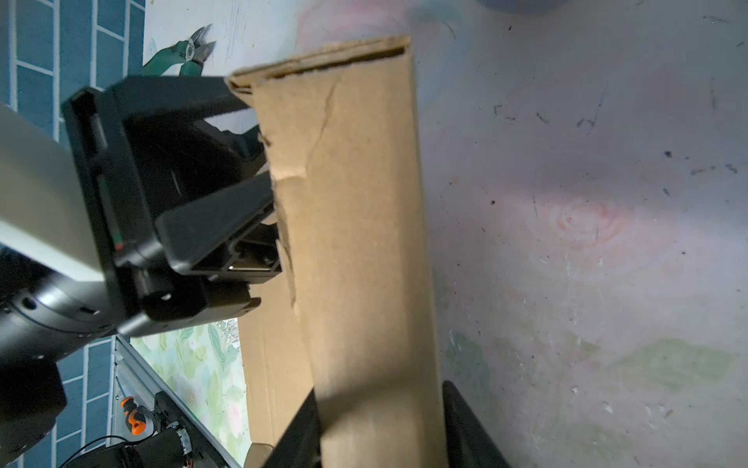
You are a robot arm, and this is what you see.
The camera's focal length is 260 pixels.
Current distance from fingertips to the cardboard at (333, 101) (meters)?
0.089

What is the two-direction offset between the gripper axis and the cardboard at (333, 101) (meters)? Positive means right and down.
(-0.012, -0.088)

